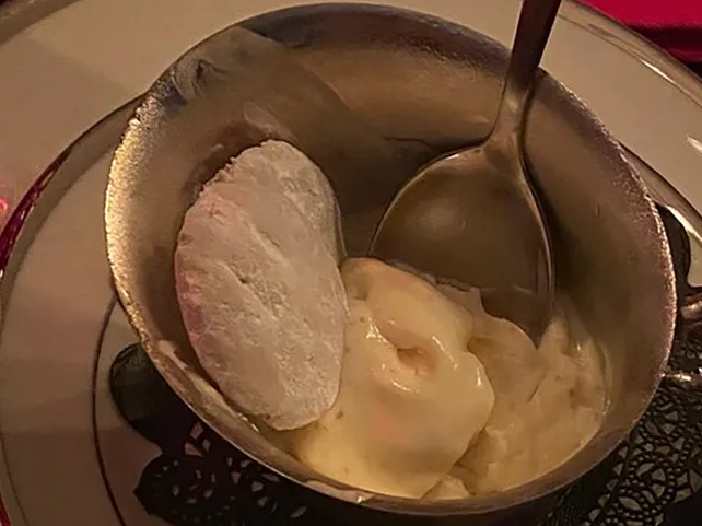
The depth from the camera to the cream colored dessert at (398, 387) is 0.415 m.
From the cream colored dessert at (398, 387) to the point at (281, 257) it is 0.034 m.
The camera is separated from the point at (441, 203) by 0.449 m.
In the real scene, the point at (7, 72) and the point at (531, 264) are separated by 0.122 m, point to point.
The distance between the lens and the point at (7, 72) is 0.473 m.
